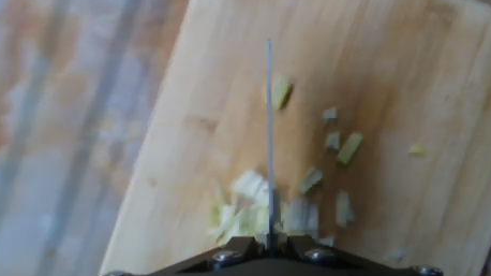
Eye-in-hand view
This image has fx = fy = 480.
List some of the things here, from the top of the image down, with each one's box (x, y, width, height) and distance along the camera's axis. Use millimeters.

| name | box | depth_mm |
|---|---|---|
| chopped green vegetable piece | [271, 76, 22, 35] | 301 |
| chopped green vegetable piece | [323, 107, 15, 19] | 305 |
| chopped green vegetable piece | [325, 131, 16, 20] | 306 |
| chopped green vegetable piece | [337, 132, 26, 34] | 308 |
| chopped green vegetable piece | [408, 144, 19, 13] | 312 |
| chopped green vegetable piece | [300, 166, 23, 28] | 308 |
| chopped green vegetable piece | [230, 170, 37, 29] | 305 |
| chopped green vegetable piece | [336, 192, 13, 36] | 312 |
| chopped green vegetable piece | [284, 198, 25, 36] | 310 |
| chopped green vegetable piece | [210, 204, 11, 24] | 305 |
| chopped green vegetable piece | [306, 204, 13, 28] | 311 |

